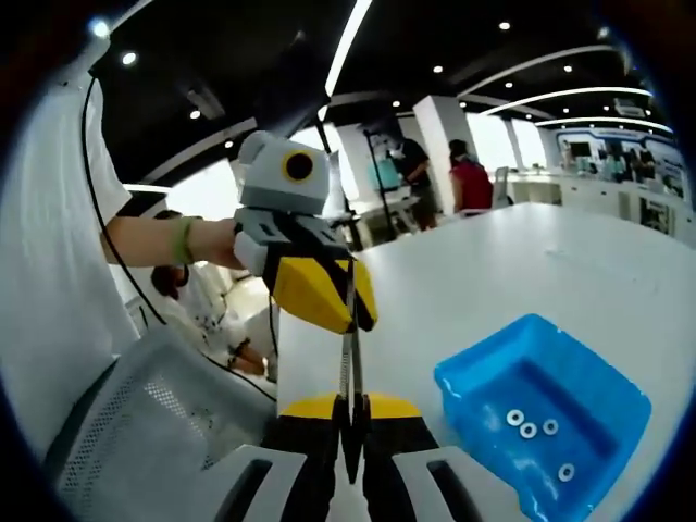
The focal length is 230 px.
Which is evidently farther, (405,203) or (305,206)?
(405,203)

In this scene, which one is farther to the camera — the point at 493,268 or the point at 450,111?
the point at 450,111

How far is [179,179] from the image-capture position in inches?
124.96

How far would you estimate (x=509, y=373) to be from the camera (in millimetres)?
171

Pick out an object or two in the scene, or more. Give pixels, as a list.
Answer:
- tweezers (348, 359)
- blue container (609, 381)

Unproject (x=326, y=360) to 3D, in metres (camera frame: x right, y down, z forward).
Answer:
(-0.032, 0.106, 0.293)

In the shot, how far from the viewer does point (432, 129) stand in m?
3.149

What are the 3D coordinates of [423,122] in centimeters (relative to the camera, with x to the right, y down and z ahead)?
(131.2, -284.7, 325.3)

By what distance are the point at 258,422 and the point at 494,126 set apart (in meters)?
5.402

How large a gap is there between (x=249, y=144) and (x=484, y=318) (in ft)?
1.110

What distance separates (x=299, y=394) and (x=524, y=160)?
18.623 ft

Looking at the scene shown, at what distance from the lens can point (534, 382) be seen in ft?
0.489

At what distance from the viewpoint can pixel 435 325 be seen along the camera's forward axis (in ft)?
0.960

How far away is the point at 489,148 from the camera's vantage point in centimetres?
328.7

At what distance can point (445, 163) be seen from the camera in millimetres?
3281

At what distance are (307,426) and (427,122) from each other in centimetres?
438.9

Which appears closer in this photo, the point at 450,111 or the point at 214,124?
the point at 214,124

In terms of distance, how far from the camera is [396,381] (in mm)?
227
